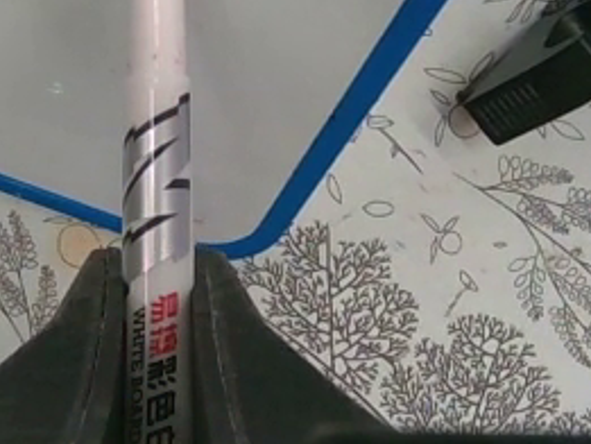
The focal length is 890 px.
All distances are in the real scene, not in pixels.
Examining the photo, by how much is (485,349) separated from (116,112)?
4.49 inches

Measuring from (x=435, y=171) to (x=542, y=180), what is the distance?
0.027m

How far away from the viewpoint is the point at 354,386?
0.232 metres

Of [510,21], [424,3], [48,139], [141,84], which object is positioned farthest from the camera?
[510,21]

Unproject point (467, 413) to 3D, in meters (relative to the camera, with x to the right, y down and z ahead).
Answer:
(0.043, 0.048, 0.237)

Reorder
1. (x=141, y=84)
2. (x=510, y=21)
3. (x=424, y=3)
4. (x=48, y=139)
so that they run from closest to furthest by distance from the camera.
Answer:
(x=141, y=84)
(x=424, y=3)
(x=48, y=139)
(x=510, y=21)

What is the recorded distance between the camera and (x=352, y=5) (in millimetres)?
147

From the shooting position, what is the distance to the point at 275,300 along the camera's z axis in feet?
0.743

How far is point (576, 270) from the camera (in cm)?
23.4

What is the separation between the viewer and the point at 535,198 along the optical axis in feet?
0.755

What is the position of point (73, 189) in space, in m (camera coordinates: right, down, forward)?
(-0.052, -0.008, 0.205)

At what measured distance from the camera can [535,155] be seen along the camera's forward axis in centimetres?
22.8

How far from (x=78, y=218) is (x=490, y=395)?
0.113 metres

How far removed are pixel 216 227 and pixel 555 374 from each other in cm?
9.8

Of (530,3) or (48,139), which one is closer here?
(48,139)

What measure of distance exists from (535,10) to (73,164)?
11.8cm

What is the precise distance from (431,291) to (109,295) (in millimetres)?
130

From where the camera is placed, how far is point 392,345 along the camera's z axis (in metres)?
0.232

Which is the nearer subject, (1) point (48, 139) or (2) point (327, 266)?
(1) point (48, 139)

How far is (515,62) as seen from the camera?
8.08 inches

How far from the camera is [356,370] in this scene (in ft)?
0.761

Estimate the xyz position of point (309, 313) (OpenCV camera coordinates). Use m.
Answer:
(0.003, 0.023, 0.228)

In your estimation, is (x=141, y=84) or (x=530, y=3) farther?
(x=530, y=3)
